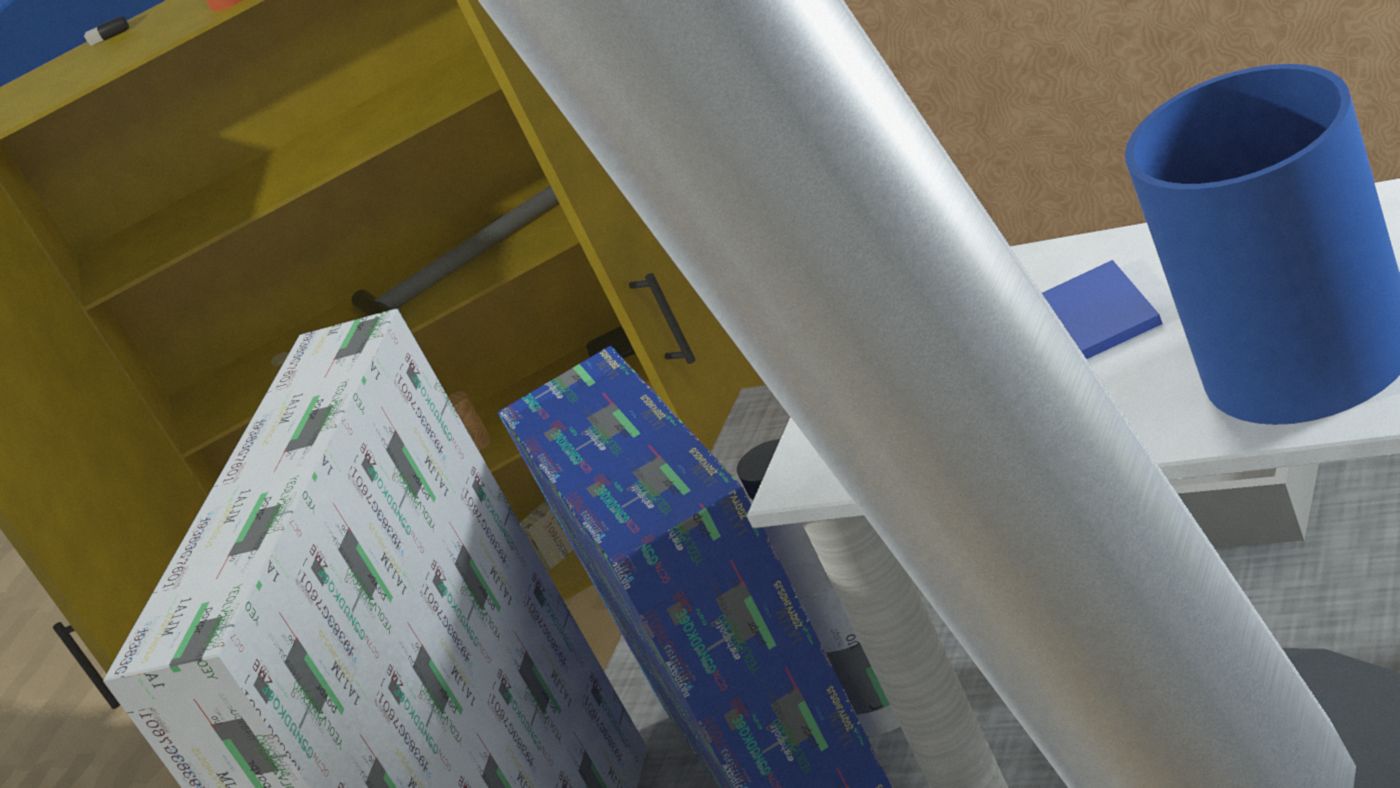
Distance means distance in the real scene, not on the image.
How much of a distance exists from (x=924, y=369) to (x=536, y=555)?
54.4 cm

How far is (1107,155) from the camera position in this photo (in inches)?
49.80

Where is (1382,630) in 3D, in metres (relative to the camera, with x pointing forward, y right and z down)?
(0.964, 0.307, 0.107)

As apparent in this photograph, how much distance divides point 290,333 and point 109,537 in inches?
19.58

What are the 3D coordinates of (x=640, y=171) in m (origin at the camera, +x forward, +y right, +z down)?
(0.504, -0.014, -0.052)

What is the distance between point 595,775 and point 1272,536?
1.144 feet

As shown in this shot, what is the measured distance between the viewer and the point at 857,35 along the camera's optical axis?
507mm

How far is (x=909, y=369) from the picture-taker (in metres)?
0.52

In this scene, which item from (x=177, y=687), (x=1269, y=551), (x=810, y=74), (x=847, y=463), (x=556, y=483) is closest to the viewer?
(x=810, y=74)

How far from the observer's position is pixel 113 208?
8.721ft

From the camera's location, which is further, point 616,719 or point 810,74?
point 616,719

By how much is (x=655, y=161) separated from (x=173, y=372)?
2.37m

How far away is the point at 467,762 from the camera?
3.055 ft

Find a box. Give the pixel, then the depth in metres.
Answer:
(366, 604), 0.884 metres

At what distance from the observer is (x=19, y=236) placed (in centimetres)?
242.4

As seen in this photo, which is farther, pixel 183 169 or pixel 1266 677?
pixel 183 169

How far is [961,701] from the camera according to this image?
86.9cm

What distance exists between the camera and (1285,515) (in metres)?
1.03
